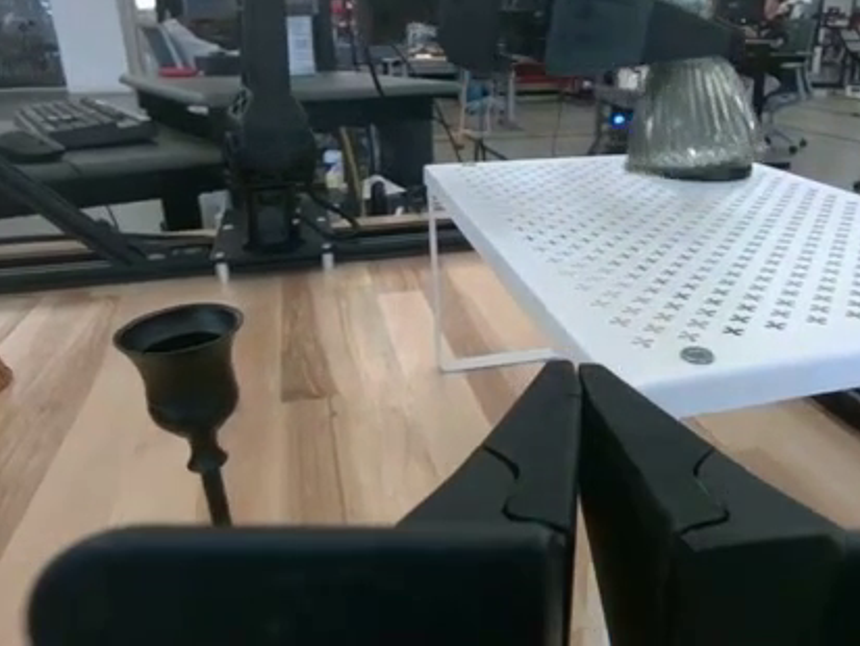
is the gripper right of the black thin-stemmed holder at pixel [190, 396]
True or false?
true
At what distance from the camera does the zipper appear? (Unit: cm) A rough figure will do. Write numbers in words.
zipper not found
